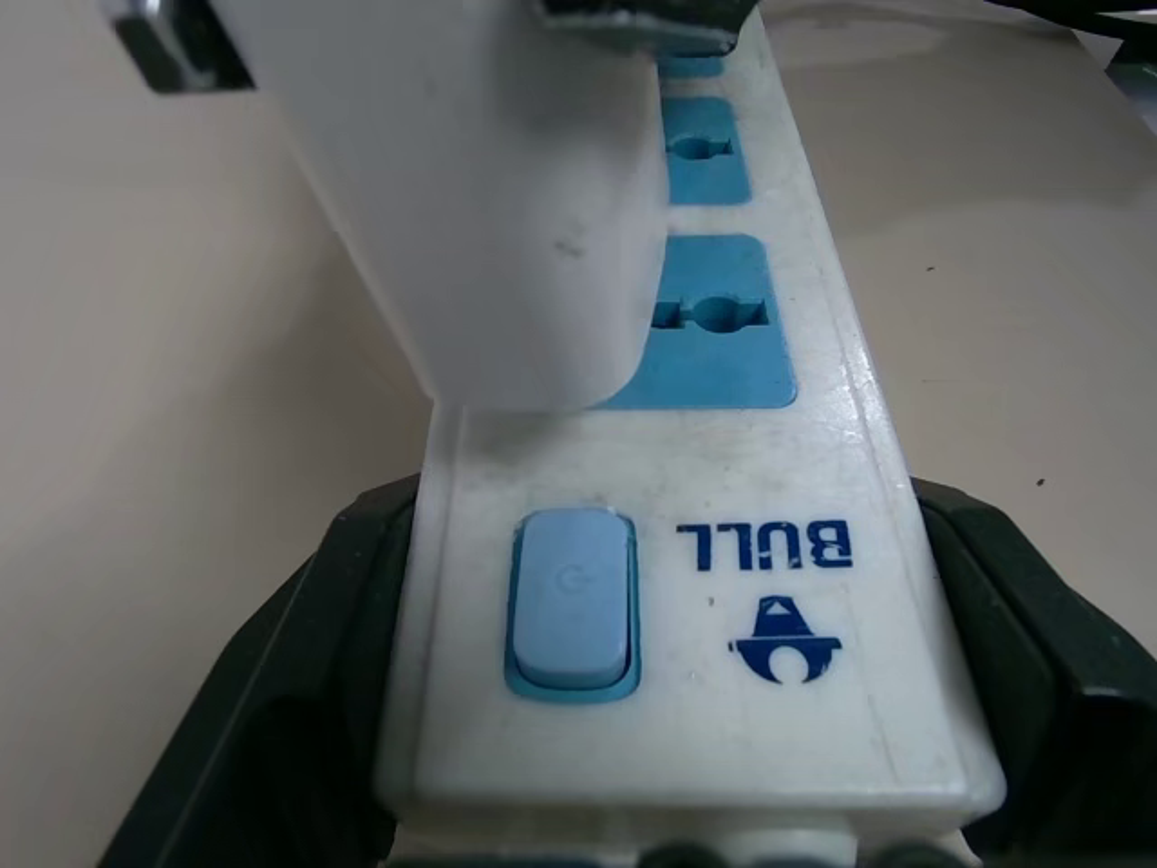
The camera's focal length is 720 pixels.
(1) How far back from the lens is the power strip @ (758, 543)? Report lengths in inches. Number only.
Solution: 2.9
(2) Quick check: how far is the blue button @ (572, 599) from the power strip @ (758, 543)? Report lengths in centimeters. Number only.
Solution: 2.1
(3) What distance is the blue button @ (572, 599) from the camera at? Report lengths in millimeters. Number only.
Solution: 69
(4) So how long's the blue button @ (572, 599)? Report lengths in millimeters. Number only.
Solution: 18
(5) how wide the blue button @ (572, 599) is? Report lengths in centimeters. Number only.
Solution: 1.1
